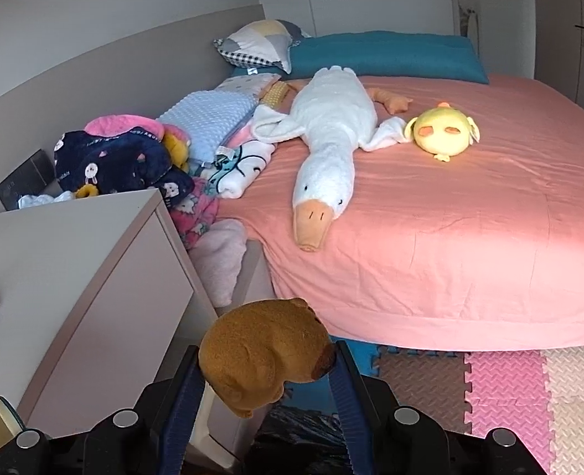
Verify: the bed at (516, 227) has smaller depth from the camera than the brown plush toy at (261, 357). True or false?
False
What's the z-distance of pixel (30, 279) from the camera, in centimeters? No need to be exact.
30 cm, roughly.
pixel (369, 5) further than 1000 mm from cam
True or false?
True
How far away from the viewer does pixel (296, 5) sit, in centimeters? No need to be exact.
228 cm.
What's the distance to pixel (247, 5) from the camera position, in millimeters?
About 2018 mm from the camera.
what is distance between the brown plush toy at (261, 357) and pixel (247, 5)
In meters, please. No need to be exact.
2.59 m or so.
